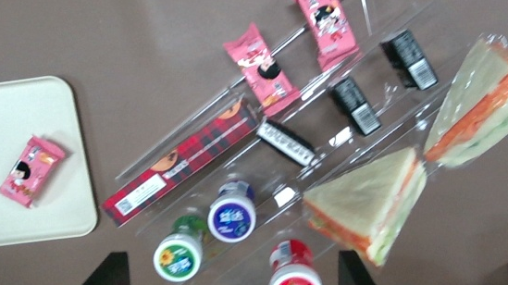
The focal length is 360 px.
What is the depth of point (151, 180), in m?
0.467
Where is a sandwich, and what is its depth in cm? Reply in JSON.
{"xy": [496, 99], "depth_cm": 33.2}
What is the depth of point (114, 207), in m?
0.473
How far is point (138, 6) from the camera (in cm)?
54.6
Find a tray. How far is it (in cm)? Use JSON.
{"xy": [61, 196], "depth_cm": 58.6}
